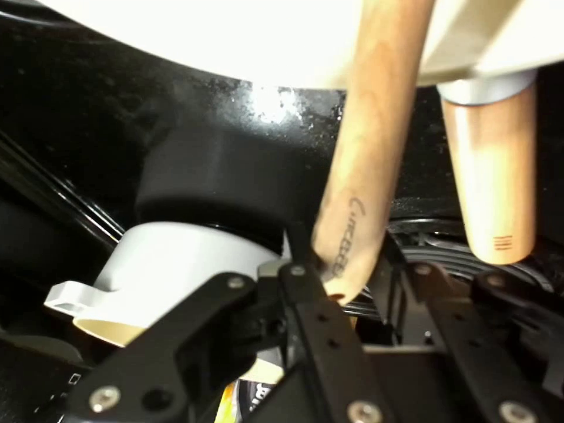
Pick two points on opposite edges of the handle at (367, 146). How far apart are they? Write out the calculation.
Actual span ~ 2.0 cm
Endpoints: (337, 140), (401, 154)
Apparent span = sqrt((401 - 337)**2 + (154 - 140)**2) = 66 px
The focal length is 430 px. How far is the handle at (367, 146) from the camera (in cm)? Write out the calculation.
Distance from the camera = focal length * actual span / apparent span = 430 * 2.0 / 66 = 13.0 cm
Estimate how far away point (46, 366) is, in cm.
46.5
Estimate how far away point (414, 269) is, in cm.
13.1
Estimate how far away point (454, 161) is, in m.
0.19
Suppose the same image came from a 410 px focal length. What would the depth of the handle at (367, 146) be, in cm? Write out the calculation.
Distance from the camera = focal length * actual span / apparent span = 410 * 2.0 / 66 = 12.4 cm
